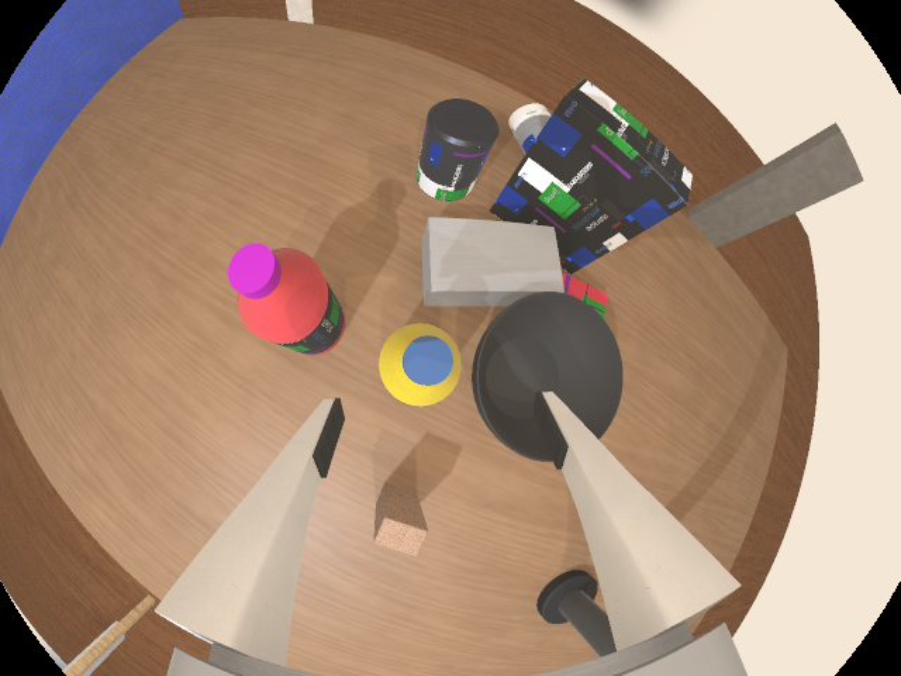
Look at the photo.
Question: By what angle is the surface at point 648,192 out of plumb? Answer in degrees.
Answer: 0

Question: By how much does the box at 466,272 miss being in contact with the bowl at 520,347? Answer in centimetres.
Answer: 0.8

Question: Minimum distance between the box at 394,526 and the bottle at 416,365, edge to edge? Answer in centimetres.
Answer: 9.3

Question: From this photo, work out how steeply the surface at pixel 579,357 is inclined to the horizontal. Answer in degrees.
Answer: 61

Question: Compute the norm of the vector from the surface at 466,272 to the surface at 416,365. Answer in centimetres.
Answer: 13.5

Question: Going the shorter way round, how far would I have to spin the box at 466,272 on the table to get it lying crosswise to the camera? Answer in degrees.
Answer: 3

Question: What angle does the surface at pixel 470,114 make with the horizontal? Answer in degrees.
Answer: 0

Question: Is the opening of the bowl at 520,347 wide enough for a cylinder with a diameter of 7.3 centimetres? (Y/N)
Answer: Y

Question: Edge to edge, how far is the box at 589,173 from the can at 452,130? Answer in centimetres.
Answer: 3.3

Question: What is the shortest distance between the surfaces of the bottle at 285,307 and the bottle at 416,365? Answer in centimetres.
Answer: 5.0

